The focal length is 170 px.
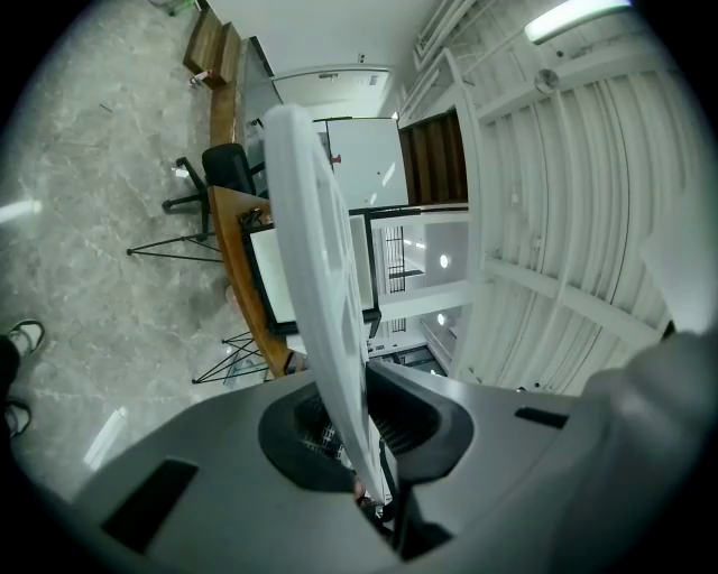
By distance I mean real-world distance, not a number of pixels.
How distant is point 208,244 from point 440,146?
290.6 cm

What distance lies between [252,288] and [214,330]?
993mm

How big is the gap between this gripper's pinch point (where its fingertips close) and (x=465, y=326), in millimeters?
2604

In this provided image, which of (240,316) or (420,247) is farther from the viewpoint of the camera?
(420,247)

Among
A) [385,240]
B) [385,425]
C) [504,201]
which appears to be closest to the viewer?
[385,425]

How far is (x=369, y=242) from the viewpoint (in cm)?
60.9

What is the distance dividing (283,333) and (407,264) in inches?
104.77

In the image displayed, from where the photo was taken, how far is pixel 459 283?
1.968m

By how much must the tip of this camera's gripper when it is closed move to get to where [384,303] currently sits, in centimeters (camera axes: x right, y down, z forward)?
(26.0, 14.8, 172.3)

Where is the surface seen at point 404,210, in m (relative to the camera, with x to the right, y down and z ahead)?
(0.584, -0.980, 2.070)

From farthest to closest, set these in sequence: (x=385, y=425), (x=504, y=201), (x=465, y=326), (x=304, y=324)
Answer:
(x=465, y=326)
(x=504, y=201)
(x=385, y=425)
(x=304, y=324)

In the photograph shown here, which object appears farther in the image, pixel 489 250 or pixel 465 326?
pixel 465 326

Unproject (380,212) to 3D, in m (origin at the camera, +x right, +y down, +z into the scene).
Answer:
(0.267, -0.919, 2.032)

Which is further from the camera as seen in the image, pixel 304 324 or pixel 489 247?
pixel 489 247

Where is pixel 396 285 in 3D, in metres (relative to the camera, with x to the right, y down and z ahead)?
(0.685, 0.007, 3.100)

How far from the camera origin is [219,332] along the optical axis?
1.167 metres

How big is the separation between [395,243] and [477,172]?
5.365 ft

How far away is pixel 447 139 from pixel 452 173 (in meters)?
0.491

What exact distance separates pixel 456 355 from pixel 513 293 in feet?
4.686

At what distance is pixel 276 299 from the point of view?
0.658 metres

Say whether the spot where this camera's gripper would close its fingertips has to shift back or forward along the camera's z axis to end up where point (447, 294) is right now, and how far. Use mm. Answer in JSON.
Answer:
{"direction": "forward", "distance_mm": 1718}

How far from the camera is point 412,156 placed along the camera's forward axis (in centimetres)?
204.5

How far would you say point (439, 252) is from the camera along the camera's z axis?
2697 millimetres

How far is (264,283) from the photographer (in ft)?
2.042

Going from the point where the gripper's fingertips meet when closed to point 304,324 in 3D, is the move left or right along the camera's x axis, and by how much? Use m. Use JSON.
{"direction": "left", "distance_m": 0.024}

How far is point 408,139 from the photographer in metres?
1.981

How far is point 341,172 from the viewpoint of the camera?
1804 millimetres
